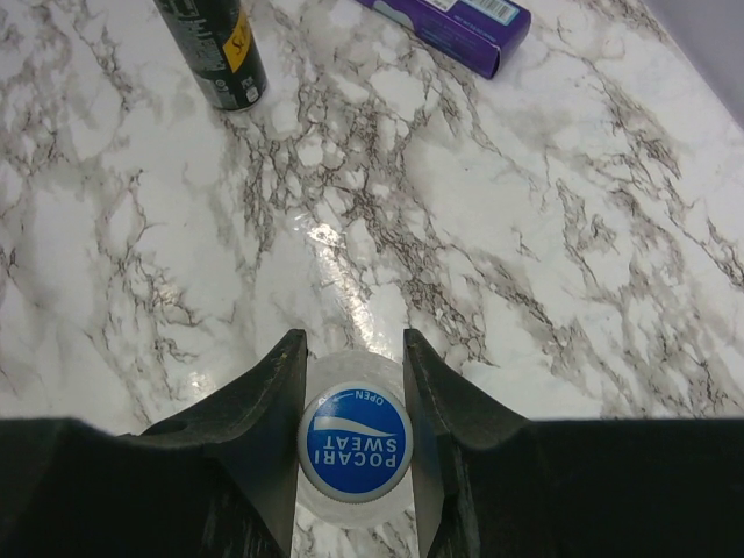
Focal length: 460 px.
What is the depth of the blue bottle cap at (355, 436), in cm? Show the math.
Real span: about 3.0 cm
Opposite edges: (355, 381), (355, 502)
Span in the image = 502 - 381 = 121 px
Distance = focal length * real span / span in the image = 460 * 3.0 / 121 = 11.4 cm
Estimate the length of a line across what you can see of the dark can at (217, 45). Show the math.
Real span: about 5.3 cm
Opposite edges: (187, 61), (249, 28)
Span in the image = sqrt((249 - 187)^2 + (61 - 28)^2) = 70 px
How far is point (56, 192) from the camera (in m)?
0.384
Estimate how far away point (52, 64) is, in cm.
42.0
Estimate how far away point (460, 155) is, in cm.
38.5
